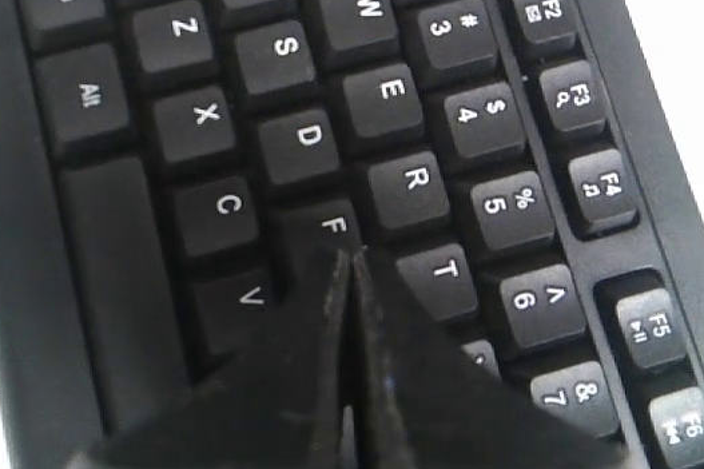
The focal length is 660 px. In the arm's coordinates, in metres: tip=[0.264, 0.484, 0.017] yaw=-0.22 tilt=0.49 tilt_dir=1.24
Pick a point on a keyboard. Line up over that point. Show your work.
Keyboard: at (234, 63)
Where the gripper would land: (348, 327)
Offset right in the picture ≈ -0.024 m
Offset up in the picture ≈ 0.051 m
Picture right, in the arm's axes = (cos(yaw), sin(yaw)) = (cos(-0.22), sin(-0.22)) = (0.976, -0.218)
Picture up, in the arm's axes = (-sin(yaw), cos(yaw)) = (0.218, 0.976)
Move = offset right × picture right + offset up × picture up = -0.024 × (0.976, -0.218) + 0.051 × (0.218, 0.976) = (-0.012, 0.055) m
Goal = tip + move = (0.264, 0.484) + (-0.012, 0.055) = (0.252, 0.539) m
Distance to move = √((-0.012)² + 0.055²) = 0.056 m
Lined up before the move (within 0.02 m)? 0.056 ≥ 0.02, so no
